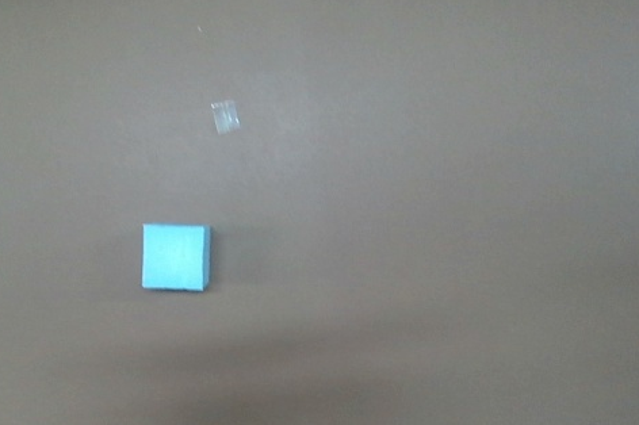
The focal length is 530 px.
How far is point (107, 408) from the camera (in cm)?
58.6
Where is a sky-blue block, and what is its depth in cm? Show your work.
Position in the image: (176, 251)
Opposite edges: (142, 256), (209, 258)
Size in the image = √((209 − 142)² + (258 − 256)²) = 67 px
Real size ≈ 6.4 cm
Depth = focal length × real size / size in the image = 530 × 6.4 / 67 = 50.6 cm
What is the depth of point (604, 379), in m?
0.562
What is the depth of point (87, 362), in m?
0.580
